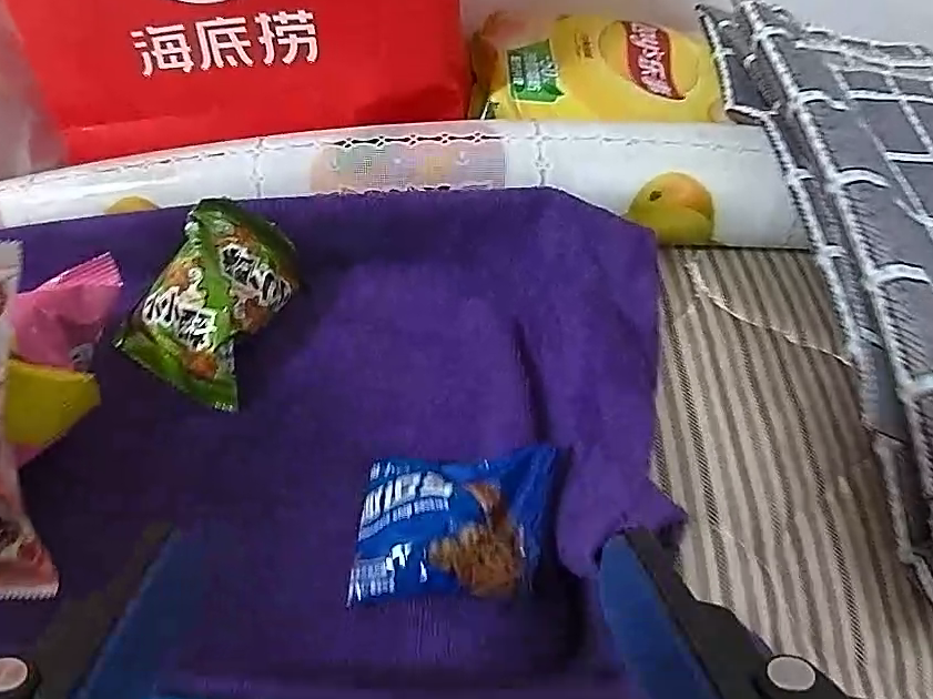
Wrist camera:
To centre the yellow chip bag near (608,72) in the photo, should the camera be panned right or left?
Right.

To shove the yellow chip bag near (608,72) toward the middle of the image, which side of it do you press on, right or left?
Right.

